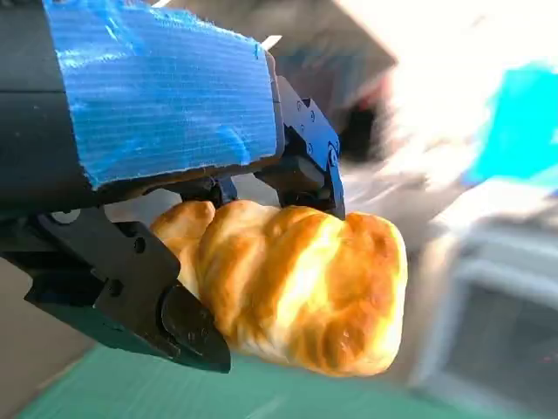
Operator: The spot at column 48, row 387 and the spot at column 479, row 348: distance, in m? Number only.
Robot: 0.975
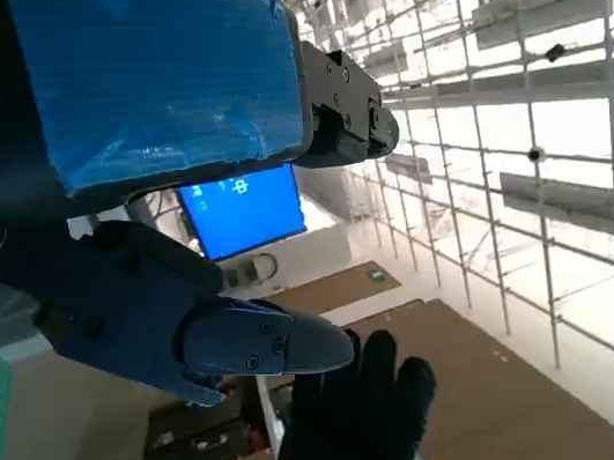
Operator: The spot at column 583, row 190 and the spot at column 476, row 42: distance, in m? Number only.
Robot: 1.226
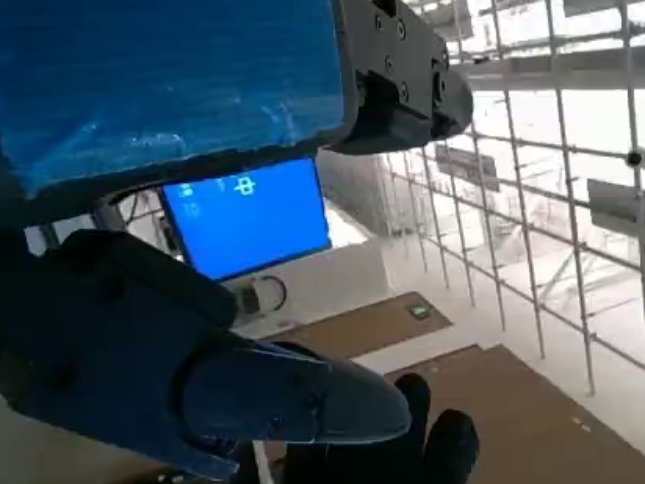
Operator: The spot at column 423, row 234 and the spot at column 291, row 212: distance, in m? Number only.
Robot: 3.990
